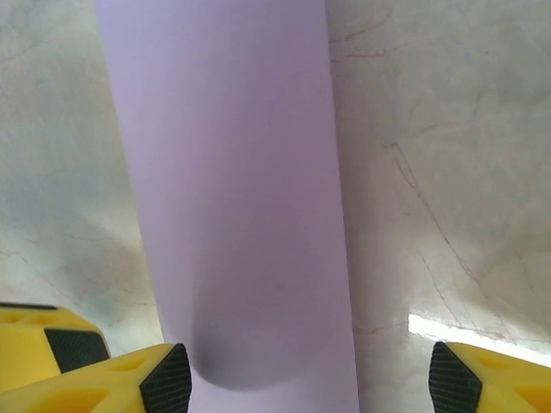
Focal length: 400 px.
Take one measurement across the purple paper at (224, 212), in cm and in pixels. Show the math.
True size: about 5.3 cm
Edges: (140, 220), (340, 203)
Apparent size = sqrt((340 - 140)^2 + (220 - 203)^2) = 201 px
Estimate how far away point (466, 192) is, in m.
0.100
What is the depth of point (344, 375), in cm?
11.6
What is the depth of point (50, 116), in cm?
18.5
